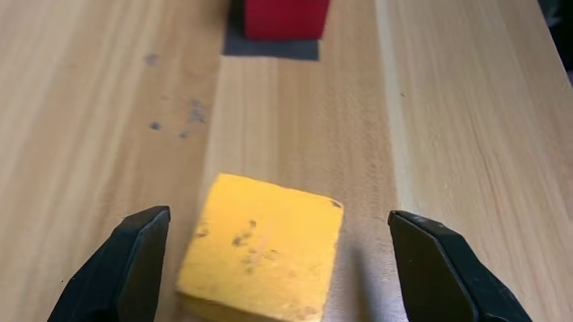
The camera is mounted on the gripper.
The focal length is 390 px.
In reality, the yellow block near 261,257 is 3.8 centimetres wide.
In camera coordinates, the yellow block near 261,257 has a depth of 10.4 centimetres.
